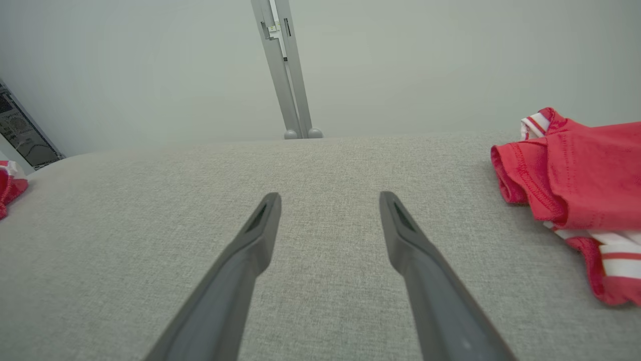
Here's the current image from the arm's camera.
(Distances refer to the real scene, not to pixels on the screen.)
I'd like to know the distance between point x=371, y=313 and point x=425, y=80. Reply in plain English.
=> A string stretched from point x=371, y=313 to point x=425, y=80 would measure 547 millimeters.
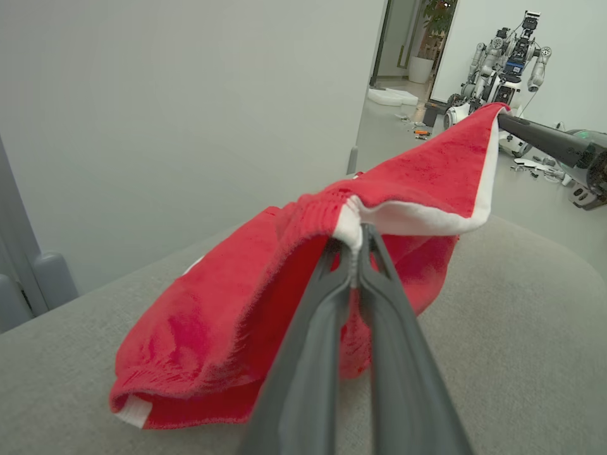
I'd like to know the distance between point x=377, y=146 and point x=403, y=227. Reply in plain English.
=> A string stretched from point x=377, y=146 to point x=403, y=227 would measure 1945 millimeters.
